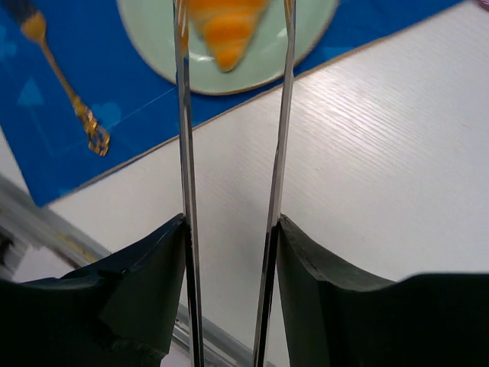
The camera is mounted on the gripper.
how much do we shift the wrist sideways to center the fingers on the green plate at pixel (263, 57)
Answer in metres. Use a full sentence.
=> The side offset from the fingertips to the green plate at pixel (263, 57) works out to 0.022 m to the right.
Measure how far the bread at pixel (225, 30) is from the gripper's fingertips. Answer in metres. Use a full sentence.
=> Measured from the fingertips, the bread at pixel (225, 30) is 0.176 m away.
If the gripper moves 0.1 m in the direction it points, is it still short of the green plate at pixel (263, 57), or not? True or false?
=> True
